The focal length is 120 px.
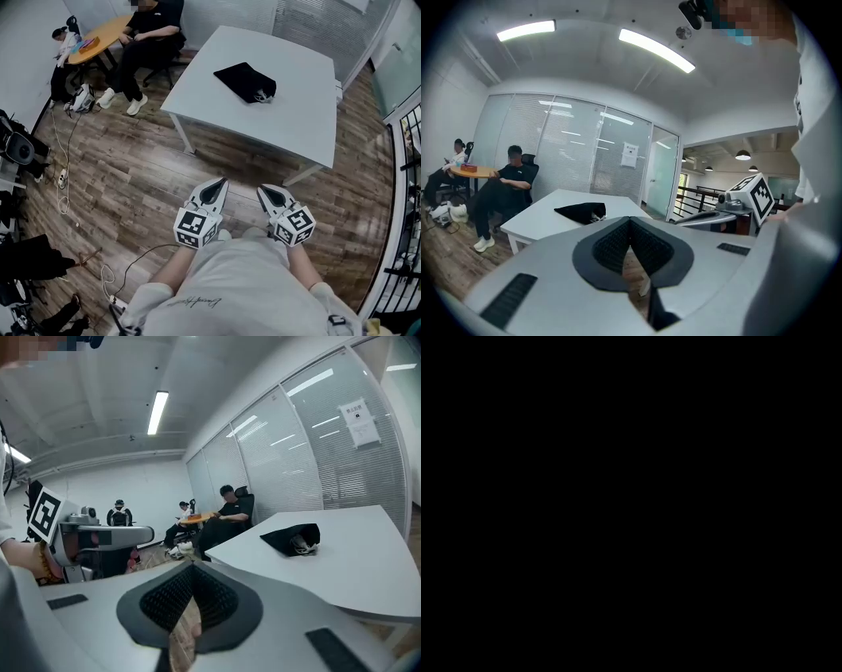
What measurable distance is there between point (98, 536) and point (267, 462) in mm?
1887

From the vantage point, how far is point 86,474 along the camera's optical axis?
220.0 cm

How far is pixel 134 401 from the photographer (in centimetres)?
181.4

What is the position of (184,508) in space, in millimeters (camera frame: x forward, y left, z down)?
(2900, 642, 98)

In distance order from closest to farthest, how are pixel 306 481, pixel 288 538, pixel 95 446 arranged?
pixel 288 538 → pixel 306 481 → pixel 95 446

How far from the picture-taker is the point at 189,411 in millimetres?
2582

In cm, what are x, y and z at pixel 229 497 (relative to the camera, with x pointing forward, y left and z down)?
(180.5, -28.7, -10.7)

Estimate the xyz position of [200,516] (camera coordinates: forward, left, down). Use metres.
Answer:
(2.112, 0.166, 0.225)

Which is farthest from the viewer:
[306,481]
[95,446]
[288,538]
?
[95,446]

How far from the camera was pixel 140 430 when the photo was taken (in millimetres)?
2739

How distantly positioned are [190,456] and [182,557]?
2.679 metres

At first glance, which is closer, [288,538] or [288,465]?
[288,538]

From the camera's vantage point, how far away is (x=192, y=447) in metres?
3.064

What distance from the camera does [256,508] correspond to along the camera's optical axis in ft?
6.457

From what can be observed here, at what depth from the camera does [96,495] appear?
7.655ft

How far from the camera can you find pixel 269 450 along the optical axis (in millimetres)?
1536

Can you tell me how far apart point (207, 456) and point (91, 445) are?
3.203 meters

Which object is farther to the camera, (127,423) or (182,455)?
(182,455)

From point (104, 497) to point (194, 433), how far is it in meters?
2.907

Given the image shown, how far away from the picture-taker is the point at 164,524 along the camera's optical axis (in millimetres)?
3203

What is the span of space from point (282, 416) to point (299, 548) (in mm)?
1585

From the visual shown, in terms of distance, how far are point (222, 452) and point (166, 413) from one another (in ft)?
5.804

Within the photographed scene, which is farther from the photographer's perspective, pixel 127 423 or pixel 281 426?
pixel 127 423
